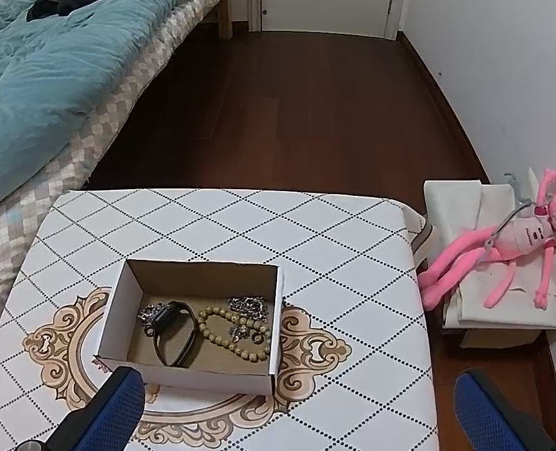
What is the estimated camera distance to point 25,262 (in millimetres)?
468

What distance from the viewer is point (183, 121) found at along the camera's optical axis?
146.1cm

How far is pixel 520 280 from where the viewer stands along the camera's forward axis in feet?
2.40

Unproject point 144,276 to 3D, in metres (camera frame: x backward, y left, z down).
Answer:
(-0.407, 0.153, 0.056)

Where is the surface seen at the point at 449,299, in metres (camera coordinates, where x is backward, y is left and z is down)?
(-0.718, -0.361, 0.151)

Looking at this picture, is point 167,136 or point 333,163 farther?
point 167,136

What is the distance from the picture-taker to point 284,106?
1528 mm

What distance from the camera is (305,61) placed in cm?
183.6

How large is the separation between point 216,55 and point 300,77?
53.2 cm

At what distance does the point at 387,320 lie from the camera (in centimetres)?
41.3

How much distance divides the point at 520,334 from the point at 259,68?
1.63 meters

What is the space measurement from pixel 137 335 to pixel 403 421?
0.31m

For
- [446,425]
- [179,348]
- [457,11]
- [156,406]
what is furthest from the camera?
[457,11]

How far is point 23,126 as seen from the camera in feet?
1.66

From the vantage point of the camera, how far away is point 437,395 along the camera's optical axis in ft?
2.45

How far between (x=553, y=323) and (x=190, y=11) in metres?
1.50

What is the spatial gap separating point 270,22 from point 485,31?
1.42 metres

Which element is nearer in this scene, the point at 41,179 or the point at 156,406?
the point at 156,406

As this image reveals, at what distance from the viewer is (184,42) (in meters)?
2.07

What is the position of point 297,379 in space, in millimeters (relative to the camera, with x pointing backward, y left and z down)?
(-368, -19, 161)

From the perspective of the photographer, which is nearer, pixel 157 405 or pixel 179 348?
pixel 157 405

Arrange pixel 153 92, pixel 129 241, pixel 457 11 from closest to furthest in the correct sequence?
pixel 129 241 → pixel 457 11 → pixel 153 92

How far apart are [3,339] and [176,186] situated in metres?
0.87
